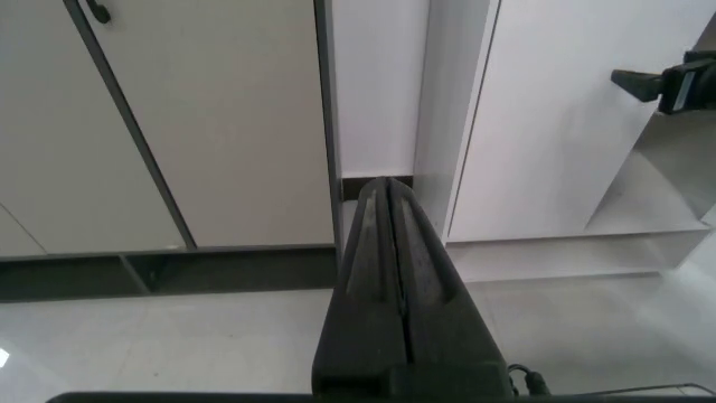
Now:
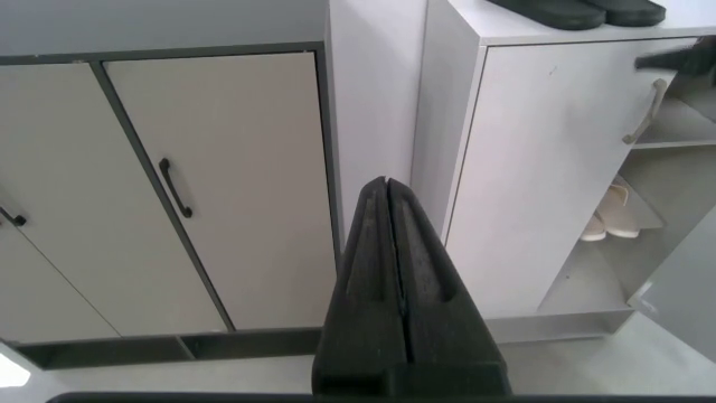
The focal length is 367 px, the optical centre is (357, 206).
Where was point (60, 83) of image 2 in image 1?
out of view
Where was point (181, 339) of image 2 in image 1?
[127, 260]
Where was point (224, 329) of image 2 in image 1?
[182, 246]
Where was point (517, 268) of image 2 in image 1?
[573, 145]
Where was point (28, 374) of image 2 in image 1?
out of view
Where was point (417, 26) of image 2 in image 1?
out of view
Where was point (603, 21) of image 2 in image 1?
out of view
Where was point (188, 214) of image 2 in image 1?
[107, 15]
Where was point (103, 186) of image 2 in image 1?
out of view
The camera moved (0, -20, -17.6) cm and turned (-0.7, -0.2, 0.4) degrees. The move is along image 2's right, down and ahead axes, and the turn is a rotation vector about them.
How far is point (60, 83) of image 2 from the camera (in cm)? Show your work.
Same point in image 1: out of view, so can't triangulate
Depth by eye ~ 39.5 cm
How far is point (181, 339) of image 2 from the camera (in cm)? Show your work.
Same point in image 1: (127, 260)
Lens distortion: small
Corrected for the turn = (127, 260) rotated by (0.7, 0.2, -0.4) degrees = (130, 257)
Shift in y = 257 - 339 = -82 px
Pixels from centre = 257 - 206 = 51 px
Depth = (focal length * move down - pixels from centre * move ahead) / shift = (367 * (-20) - 51 * (-17.6)) / (-82) = (-7340 - (-897.6)) / (-82) = -6442.4 / (-82) = 78.6 cm
